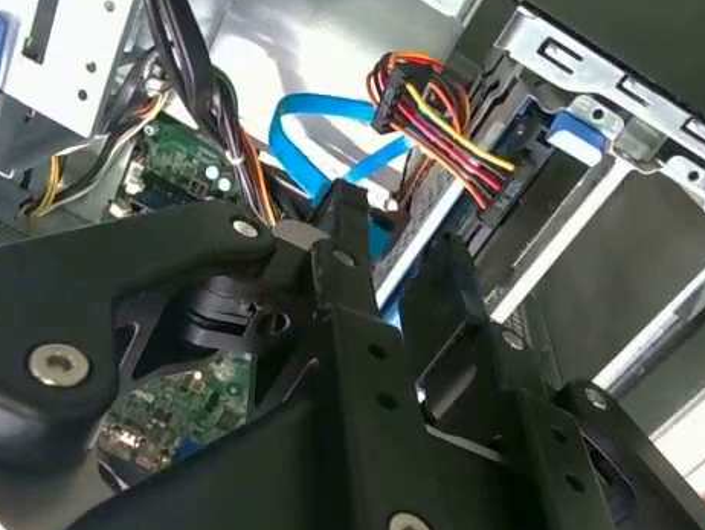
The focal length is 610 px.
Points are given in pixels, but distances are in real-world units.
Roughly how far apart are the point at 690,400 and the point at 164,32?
0.23 metres

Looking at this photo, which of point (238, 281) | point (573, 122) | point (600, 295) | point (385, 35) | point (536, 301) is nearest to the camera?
point (238, 281)

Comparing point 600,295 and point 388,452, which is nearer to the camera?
point 388,452

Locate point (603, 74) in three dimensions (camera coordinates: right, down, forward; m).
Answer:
(0.069, -0.052, 0.165)

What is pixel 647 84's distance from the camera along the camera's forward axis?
16.4cm

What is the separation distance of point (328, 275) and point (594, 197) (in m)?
0.12

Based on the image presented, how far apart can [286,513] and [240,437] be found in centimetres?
1.2

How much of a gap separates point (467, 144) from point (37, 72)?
0.14 meters

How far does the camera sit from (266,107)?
0.36 meters

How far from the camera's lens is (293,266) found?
118mm

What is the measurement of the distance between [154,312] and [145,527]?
0.133 feet

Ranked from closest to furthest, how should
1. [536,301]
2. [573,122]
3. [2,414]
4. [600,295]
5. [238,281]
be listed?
[2,414]
[238,281]
[573,122]
[600,295]
[536,301]

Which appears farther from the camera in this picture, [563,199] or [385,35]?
[385,35]

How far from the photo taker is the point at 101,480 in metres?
0.07

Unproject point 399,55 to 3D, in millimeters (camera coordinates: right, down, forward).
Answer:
(16, -73, 213)

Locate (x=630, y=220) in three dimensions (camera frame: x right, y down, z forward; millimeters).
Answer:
(133, -21, 289)

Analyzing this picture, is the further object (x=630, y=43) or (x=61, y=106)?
(x=61, y=106)

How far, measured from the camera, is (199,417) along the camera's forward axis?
45.3cm

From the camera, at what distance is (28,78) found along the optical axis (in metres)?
0.20

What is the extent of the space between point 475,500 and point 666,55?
0.13m

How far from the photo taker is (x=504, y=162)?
191mm

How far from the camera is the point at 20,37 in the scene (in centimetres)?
19.0

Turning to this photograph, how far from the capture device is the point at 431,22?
323 millimetres
